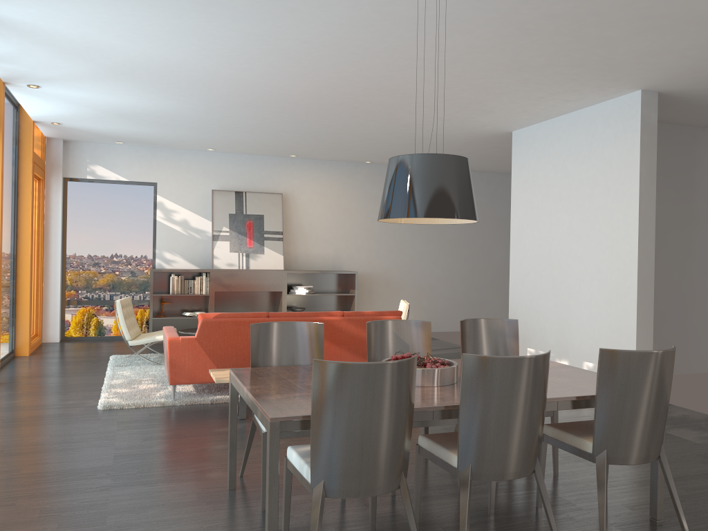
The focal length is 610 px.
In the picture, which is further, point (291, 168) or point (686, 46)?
point (291, 168)

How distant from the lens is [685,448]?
4.62 metres

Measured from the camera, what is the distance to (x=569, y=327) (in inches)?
282

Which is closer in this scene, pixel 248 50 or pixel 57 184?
pixel 248 50

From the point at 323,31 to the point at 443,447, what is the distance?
3307 mm

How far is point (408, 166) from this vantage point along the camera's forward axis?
129 inches

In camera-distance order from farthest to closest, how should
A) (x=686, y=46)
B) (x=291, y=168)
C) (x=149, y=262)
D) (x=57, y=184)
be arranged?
(x=291, y=168), (x=149, y=262), (x=57, y=184), (x=686, y=46)

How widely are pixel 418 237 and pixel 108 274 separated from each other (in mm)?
5534

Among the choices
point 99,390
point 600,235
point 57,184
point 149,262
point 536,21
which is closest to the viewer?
point 536,21

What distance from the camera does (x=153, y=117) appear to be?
25.8 feet

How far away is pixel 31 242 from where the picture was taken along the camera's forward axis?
825 centimetres

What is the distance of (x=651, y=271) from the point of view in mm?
6258

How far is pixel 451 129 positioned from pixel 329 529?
243 inches

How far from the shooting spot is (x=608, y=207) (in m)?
6.60

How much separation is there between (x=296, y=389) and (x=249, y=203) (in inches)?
301

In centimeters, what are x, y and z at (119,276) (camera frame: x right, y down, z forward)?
(-381, 27, 999)

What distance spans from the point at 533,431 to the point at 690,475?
1.95 meters

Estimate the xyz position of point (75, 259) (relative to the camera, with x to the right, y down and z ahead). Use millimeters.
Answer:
(-4430, -8, 9761)

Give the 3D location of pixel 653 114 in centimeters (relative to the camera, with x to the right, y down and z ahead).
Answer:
(306, -149, 625)

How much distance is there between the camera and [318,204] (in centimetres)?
1102

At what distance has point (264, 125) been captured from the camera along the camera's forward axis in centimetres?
822

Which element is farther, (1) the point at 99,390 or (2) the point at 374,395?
(1) the point at 99,390

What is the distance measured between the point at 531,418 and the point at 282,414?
3.70 feet
